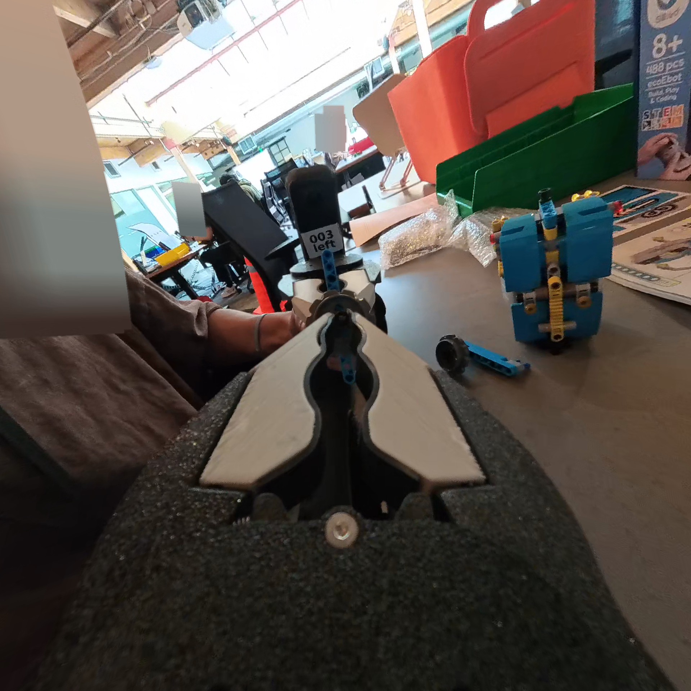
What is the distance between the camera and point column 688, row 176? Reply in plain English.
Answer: The estimated depth of point column 688, row 176 from the camera is 14.6 inches.
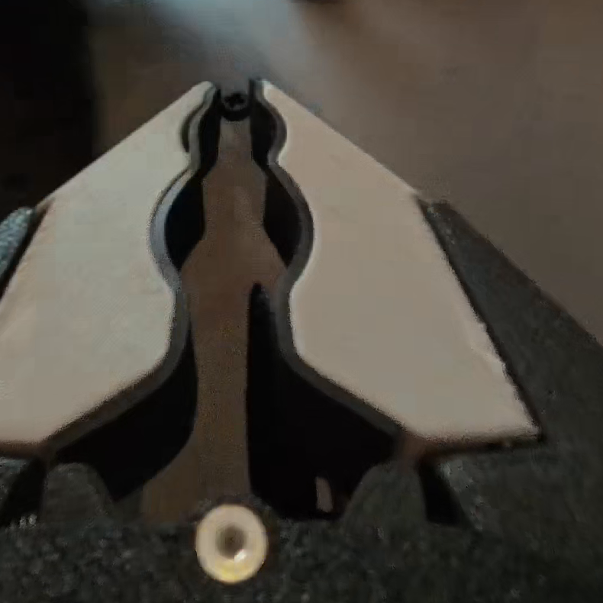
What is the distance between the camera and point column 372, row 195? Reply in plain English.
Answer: The estimated depth of point column 372, row 195 from the camera is 3.8 inches.
